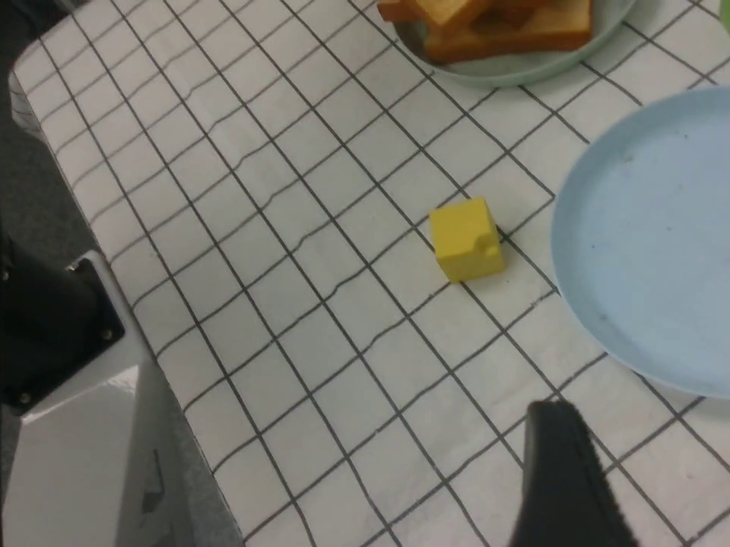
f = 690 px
<question>How do the point at [722, 71] and the point at [556, 520] compare, which is closer to the camera? Tell me briefly.</question>
<answer>The point at [556, 520] sits closer.</answer>
<question>Now find how far the point at [104, 460] is from the point at [722, 71]. No need to be exact. Tell me briefly.</question>
<answer>Around 48cm.</answer>
<question>i need the depth for the point at [668, 430]
No need to be exact. Tell me briefly.</question>
<answer>That's 35cm.</answer>
<question>camera to the point at [303, 421] distance pls
No need to be exact. Tell me briefly.</question>
<answer>It's 43cm away.</answer>
<question>How far into the scene is the point at [104, 460], counting from the camera? No need to be exact. Tell me briefly.</question>
<answer>Roughly 49cm from the viewpoint.</answer>
